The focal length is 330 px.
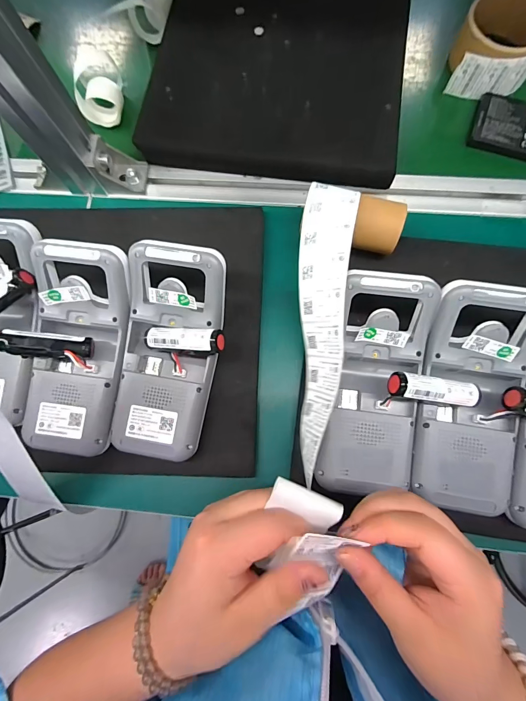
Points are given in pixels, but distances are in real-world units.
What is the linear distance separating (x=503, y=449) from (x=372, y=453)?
9.8cm

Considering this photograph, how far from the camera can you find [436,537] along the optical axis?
173 mm

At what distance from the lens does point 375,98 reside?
31.4cm

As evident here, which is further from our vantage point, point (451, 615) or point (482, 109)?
point (482, 109)

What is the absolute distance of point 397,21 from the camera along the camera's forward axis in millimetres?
348

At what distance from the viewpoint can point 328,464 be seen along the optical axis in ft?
0.831

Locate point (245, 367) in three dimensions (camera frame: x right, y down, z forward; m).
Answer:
(-0.016, 0.015, 0.291)

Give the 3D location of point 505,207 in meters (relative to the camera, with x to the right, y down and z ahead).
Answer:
(0.235, -0.139, 0.321)

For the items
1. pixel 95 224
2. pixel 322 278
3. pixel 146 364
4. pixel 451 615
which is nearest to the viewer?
pixel 451 615

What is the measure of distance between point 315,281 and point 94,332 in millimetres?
198

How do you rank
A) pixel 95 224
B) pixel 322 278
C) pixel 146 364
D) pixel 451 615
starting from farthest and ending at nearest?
pixel 95 224 > pixel 146 364 > pixel 322 278 > pixel 451 615

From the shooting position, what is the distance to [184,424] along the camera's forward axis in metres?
0.264

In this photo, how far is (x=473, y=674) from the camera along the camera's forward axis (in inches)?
6.58

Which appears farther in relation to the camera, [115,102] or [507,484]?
[115,102]

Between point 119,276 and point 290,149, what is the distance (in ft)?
0.681

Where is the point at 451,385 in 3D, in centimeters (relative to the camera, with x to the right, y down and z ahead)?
(13.7, 2.6, 24.0)

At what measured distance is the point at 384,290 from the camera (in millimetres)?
241

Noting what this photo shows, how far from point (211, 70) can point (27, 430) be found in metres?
0.383

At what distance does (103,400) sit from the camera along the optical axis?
271 mm

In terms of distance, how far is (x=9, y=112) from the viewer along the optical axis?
0.827ft

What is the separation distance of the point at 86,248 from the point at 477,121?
15.63 inches

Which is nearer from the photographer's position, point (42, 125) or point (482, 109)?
point (42, 125)

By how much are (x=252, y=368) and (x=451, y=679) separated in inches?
8.82
